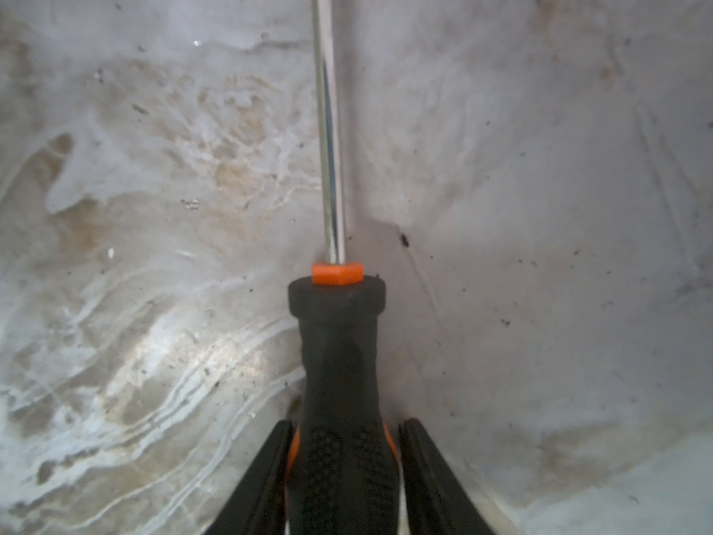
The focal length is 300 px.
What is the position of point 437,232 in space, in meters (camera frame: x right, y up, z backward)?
(0.024, 0.009, -0.088)

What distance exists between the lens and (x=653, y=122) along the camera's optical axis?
3.33 inches

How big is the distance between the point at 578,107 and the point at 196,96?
10.5 centimetres

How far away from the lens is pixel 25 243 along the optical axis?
85mm

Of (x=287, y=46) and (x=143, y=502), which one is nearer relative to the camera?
(x=287, y=46)

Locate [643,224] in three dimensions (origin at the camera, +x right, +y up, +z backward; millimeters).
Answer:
(84, 12, -89)

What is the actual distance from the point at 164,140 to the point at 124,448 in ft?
0.303

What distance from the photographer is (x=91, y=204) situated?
0.276 feet

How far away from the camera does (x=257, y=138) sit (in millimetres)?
82

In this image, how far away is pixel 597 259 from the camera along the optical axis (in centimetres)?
9.0

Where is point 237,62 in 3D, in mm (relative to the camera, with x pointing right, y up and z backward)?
(-32, 51, -79)

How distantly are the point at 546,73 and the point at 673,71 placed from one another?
0.034 meters

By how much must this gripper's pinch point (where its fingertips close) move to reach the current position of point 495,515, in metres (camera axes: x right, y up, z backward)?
(0.049, -0.029, -0.009)

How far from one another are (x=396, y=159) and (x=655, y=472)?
129mm

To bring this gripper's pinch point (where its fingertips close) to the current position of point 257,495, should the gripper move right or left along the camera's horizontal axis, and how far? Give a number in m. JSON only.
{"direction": "left", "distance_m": 0.020}

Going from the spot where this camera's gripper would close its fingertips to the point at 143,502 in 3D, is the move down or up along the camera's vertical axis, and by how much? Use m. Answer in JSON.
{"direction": "down", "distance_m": 0.024}

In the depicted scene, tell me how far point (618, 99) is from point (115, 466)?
0.607ft

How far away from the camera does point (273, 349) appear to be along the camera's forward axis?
0.303ft

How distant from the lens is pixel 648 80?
8.3 cm

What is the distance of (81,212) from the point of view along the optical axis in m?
0.084

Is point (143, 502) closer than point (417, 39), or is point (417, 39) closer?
point (417, 39)

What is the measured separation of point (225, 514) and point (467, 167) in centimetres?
9.6

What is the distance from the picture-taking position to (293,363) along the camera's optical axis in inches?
3.68

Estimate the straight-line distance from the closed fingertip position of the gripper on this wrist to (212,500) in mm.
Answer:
53
